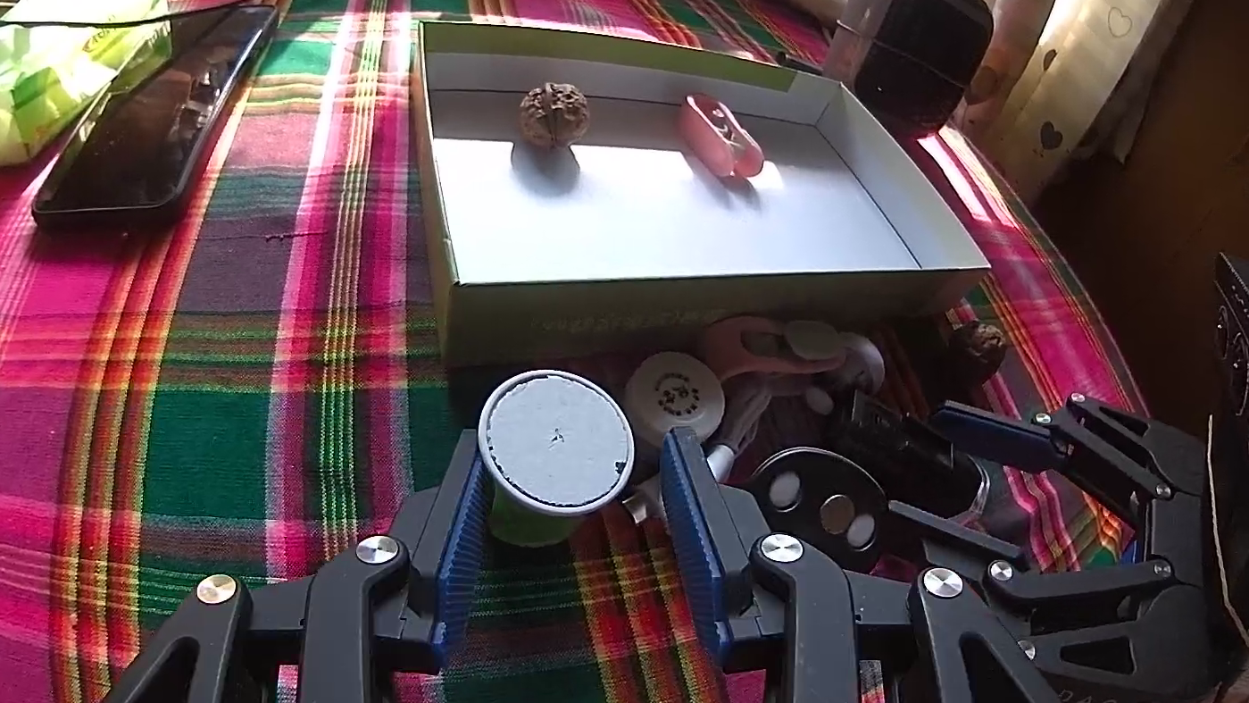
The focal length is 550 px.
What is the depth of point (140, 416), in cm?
11.4
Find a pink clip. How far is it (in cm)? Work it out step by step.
Location: (722, 146)
Edges: (684, 99), (749, 177)
Size in the image = √((749 − 684)² + (177 − 99)²) = 102 px
Physical size ≈ 4.7 cm
Depth = focal length × physical size ÷ size in the image = 550 × 4.7 ÷ 102 = 25.3 cm
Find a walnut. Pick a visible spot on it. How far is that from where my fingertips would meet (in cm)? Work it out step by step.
Where the fingertips would meet: at (575, 447), depth ≈ 13.1 cm
Walnut: at (554, 117), depth ≈ 20.3 cm
Ahead = object depth − fingertip depth = 20.3 − 13.1 = 7.2 cm
Right of the fingertips ≈ -0.8 cm
Down from the fingertips ≈ -10.6 cm
Total distance = √(ahead² + right² + down²) = √(7.2² + (-0.8)² + (-10.6)²) = 12.8 cm
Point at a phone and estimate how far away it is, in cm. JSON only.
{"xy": [132, 157], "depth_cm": 15.8}
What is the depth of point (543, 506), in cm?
10.3
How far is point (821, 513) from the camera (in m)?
0.123
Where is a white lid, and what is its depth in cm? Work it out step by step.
Location: (554, 439)
Edges: (497, 388), (614, 496)
Size in the image = √((614 − 497)² + (496 − 388)²) = 159 px
Physical size ≈ 3.4 cm
Depth = focal length × physical size ÷ size in the image = 550 × 3.4 ÷ 159 = 11.8 cm
